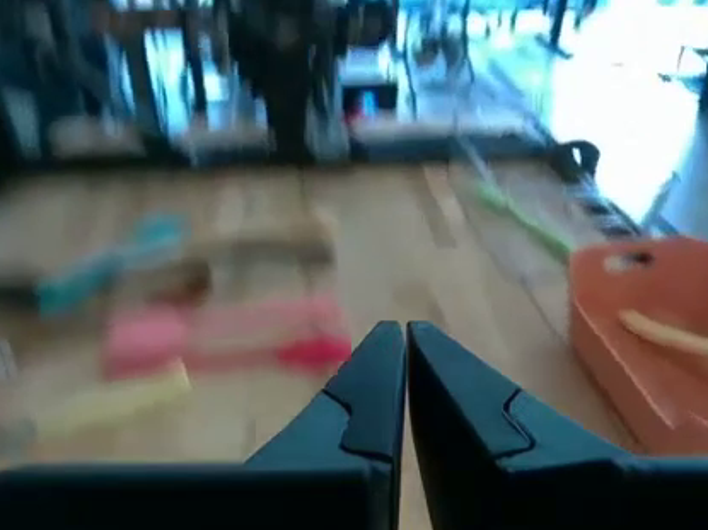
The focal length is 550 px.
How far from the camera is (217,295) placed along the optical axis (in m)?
0.534

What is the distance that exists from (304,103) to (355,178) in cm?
11.7

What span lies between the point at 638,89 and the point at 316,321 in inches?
156.55

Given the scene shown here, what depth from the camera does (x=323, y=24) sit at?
1.674 ft

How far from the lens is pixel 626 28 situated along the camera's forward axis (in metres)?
4.000

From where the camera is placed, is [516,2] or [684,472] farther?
[516,2]

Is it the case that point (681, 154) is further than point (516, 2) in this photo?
No

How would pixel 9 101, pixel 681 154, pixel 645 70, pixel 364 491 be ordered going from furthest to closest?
pixel 645 70
pixel 681 154
pixel 9 101
pixel 364 491

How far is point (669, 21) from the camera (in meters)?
3.882

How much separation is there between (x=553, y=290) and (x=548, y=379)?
12.2cm

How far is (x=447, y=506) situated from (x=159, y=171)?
74.4 cm

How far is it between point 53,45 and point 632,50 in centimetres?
432.8

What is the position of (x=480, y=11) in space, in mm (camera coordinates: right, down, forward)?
(927, -1865, 4023)

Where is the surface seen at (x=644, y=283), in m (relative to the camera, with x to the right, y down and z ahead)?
(0.257, 0.017, 0.487)

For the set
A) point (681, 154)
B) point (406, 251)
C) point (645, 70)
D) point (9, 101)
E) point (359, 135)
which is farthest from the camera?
point (645, 70)

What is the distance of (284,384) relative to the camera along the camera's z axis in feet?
1.457

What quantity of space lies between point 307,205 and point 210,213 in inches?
4.55

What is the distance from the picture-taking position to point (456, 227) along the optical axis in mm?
640

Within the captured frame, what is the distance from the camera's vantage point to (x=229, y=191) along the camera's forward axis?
0.707 metres

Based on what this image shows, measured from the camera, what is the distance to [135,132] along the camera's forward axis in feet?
2.468

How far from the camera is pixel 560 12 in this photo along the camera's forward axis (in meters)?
4.038

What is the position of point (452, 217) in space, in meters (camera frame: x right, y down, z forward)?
(0.117, -0.057, 0.658)

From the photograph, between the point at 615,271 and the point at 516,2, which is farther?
the point at 516,2
